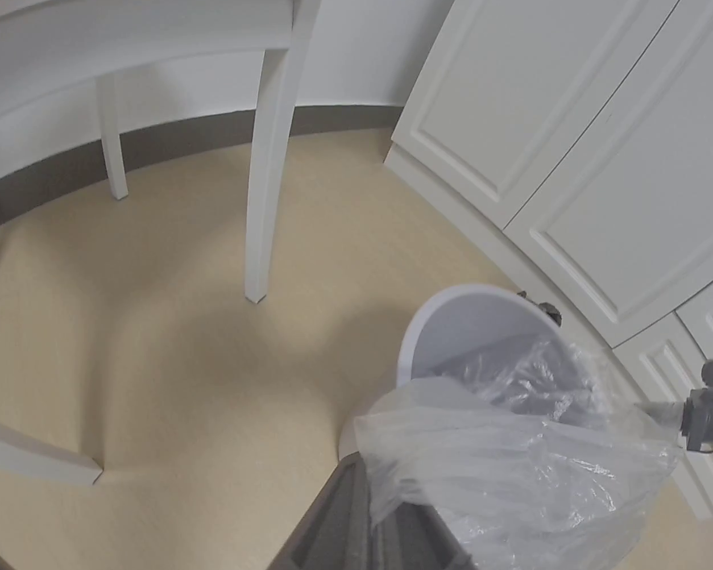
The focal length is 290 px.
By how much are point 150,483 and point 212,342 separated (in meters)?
0.200

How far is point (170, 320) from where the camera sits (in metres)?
0.383

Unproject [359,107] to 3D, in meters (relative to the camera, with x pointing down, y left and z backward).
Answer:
(-0.586, -0.004, -0.893)

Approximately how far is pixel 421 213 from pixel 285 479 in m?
0.669

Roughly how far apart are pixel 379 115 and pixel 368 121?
0.052m

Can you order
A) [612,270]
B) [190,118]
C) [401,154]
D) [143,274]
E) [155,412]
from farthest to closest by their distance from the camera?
[401,154] > [190,118] > [612,270] > [143,274] > [155,412]

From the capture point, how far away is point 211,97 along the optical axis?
56.2 centimetres

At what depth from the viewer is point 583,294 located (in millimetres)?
562

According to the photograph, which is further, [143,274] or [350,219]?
[350,219]

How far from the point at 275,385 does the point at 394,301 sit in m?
0.263

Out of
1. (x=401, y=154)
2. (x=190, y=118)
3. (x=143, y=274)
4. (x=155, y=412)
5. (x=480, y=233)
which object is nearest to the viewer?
(x=155, y=412)

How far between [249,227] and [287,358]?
0.188 meters

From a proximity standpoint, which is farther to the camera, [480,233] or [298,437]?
[480,233]

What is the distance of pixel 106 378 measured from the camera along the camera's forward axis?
0.996 ft

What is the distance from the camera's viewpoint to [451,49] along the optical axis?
56.1cm

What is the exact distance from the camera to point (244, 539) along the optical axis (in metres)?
0.249

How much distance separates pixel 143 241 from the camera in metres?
0.448

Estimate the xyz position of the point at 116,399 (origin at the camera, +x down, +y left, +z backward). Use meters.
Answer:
(0.138, 0.305, -0.294)

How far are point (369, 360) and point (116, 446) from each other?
0.368 meters

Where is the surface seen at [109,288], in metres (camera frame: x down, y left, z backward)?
(-0.001, 0.381, -0.377)

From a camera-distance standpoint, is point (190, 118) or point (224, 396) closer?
point (224, 396)

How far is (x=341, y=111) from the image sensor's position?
33.85 inches

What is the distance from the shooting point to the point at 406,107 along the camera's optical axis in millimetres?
711
